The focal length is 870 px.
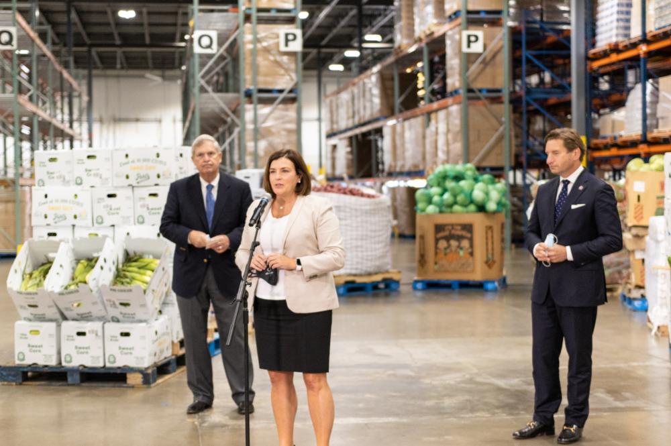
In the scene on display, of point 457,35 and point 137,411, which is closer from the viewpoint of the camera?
point 137,411

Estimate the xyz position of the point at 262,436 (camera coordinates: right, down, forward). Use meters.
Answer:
(-0.42, 1.24, 5.00)

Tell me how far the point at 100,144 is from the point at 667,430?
34.4m

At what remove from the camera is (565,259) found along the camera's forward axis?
4.62 meters

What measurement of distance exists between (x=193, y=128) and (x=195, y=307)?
13.1 m

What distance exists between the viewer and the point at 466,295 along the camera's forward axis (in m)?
11.5

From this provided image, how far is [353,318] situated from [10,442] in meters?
5.12

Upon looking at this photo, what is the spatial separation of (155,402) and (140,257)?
4.11 feet

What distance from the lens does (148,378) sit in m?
6.29

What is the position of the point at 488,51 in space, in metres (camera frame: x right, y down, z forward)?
(2.93, -3.30, 16.62)

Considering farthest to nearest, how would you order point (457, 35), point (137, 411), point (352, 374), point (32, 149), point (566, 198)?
1. point (32, 149)
2. point (457, 35)
3. point (352, 374)
4. point (137, 411)
5. point (566, 198)

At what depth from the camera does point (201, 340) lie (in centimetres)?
551

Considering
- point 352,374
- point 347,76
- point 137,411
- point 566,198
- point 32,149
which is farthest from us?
point 347,76

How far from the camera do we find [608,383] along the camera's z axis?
6.30 metres

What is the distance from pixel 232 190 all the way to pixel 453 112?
11809 mm

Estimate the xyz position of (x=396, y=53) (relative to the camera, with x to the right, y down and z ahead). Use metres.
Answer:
(1.43, -3.94, 20.17)

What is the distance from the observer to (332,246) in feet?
13.1

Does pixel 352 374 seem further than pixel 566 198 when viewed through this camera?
Yes

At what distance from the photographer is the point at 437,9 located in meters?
17.8

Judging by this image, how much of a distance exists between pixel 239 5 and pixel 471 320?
271 inches

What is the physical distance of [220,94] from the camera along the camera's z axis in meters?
15.2

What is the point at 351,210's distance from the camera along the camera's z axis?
11625 millimetres

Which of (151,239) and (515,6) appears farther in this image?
(515,6)
